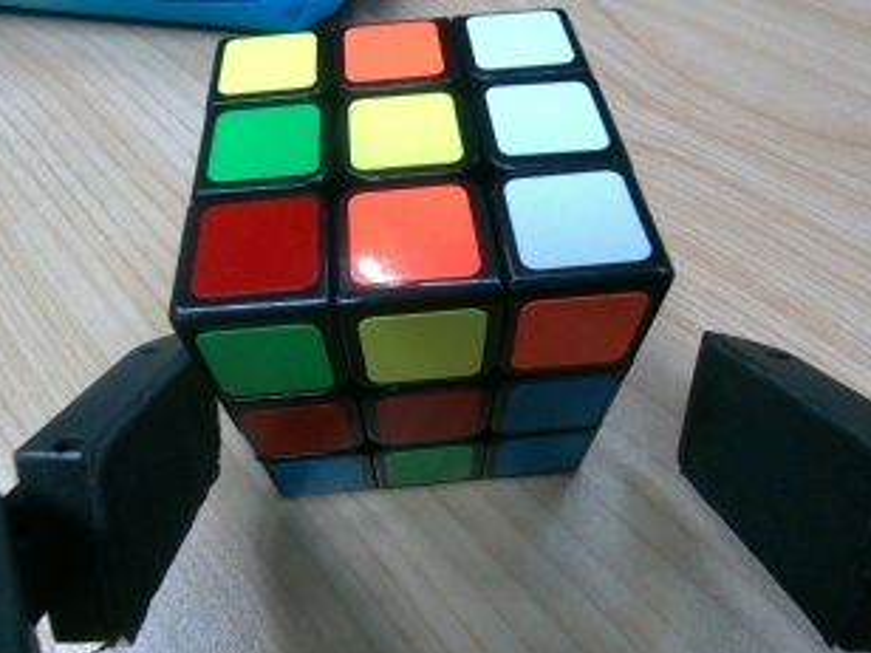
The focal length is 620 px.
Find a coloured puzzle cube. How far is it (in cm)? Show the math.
Position in the image: (425, 275)
Edges: (175, 273), (654, 231)
Size in pixels = sqrt((654 - 175)**2 + (273 - 231)**2) = 481 px
Physical size ~ 4.8 cm
Distance = focal length * physical size / size in pixels = 620 * 4.8 / 481 = 6.2 cm
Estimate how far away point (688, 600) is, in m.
0.098
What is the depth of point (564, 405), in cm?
7.8
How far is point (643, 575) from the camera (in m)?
0.101
